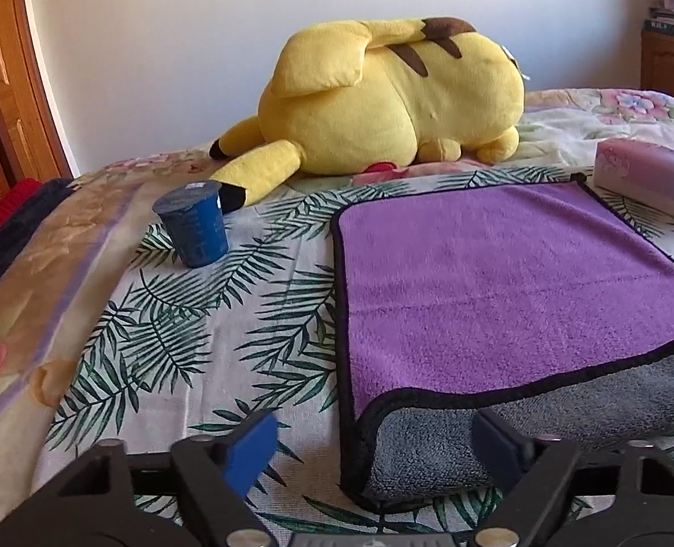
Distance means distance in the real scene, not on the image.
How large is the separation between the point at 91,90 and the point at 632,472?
1747mm

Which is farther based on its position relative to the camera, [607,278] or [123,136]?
[123,136]

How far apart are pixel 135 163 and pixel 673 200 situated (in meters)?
0.844

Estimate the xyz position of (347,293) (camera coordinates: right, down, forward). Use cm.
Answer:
(0.7, 1.4, 28.4)

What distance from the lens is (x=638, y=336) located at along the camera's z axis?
0.675 ft

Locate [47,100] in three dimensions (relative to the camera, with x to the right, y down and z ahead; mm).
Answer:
(-1119, -690, 1230)

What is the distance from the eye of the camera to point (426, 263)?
0.303 meters

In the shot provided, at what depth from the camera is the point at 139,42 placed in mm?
1219

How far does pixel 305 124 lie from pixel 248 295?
0.855 ft

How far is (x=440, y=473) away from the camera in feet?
0.506

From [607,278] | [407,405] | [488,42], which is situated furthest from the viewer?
[488,42]

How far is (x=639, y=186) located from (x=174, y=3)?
1467mm

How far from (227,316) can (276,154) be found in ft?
0.820

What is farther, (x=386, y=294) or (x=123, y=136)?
(x=123, y=136)

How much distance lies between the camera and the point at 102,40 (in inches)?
46.84

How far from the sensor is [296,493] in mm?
169

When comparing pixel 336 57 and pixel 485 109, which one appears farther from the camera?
pixel 485 109

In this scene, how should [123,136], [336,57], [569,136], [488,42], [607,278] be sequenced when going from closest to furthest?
[607,278], [336,57], [488,42], [569,136], [123,136]

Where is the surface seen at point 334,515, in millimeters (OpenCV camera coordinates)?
(-3, 103, 160)

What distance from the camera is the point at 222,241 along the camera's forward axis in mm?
368

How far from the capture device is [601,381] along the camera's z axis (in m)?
0.182

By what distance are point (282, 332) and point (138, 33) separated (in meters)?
1.465

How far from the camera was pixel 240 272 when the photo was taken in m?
0.342
